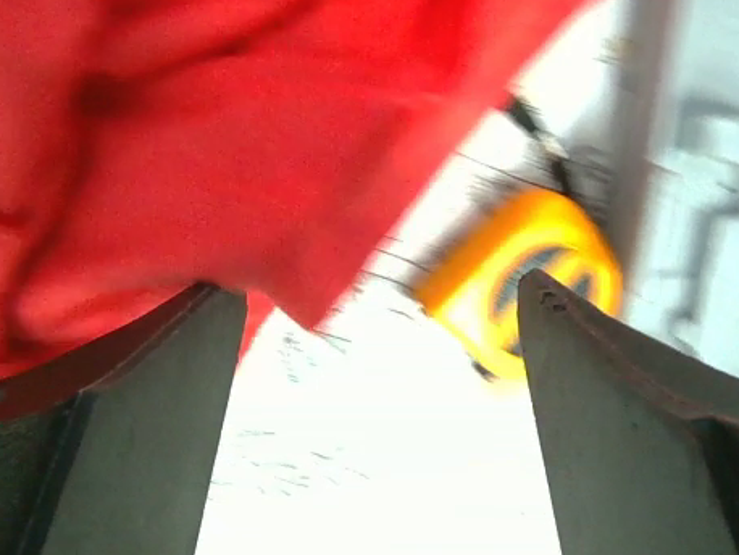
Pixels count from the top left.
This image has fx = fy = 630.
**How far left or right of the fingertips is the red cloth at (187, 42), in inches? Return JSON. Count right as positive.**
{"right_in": -1.7}

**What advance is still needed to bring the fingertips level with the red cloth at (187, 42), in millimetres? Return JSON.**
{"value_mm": 36}

